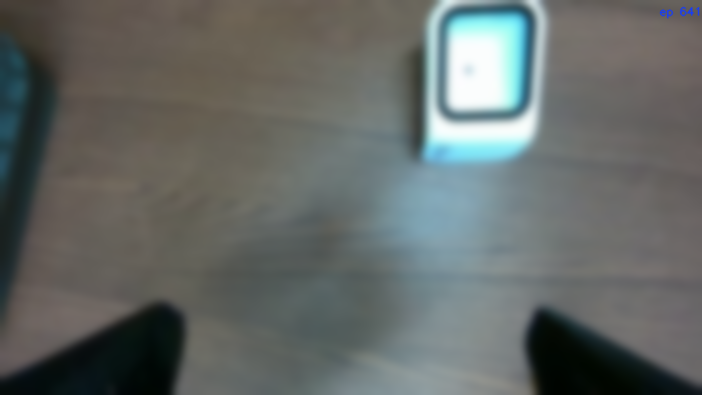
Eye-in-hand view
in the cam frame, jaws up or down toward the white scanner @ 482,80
up
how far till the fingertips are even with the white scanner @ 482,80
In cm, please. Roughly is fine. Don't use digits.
twenty-two centimetres
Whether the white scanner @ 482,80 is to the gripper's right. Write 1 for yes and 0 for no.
1
